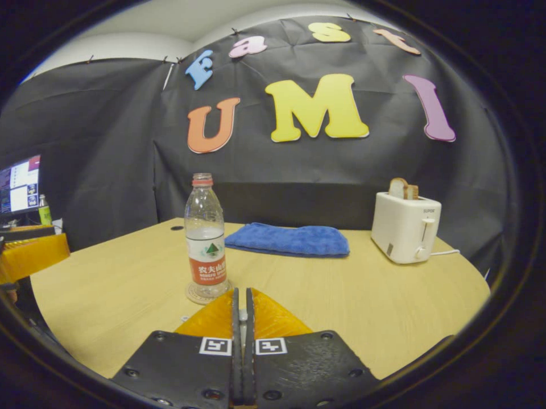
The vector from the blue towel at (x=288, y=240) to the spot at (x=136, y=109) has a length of one hundred seven centimetres.
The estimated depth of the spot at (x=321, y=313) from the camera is twenty-two centimetres.
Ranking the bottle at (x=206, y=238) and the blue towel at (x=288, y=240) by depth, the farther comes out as the blue towel.
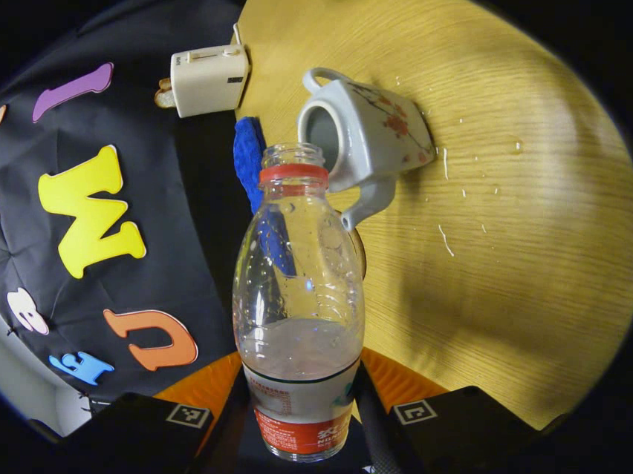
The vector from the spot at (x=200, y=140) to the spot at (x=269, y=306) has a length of fifty-eight centimetres.
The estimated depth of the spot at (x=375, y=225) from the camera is twenty-two centimetres.
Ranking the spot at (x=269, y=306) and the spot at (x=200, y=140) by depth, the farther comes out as the spot at (x=200, y=140).
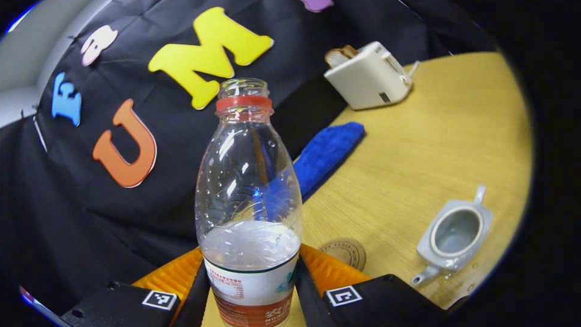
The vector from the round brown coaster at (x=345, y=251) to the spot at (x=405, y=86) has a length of forty centimetres.
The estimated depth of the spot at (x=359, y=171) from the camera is thirty-four centimetres.
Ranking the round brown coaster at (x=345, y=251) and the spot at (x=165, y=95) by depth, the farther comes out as the spot at (x=165, y=95).
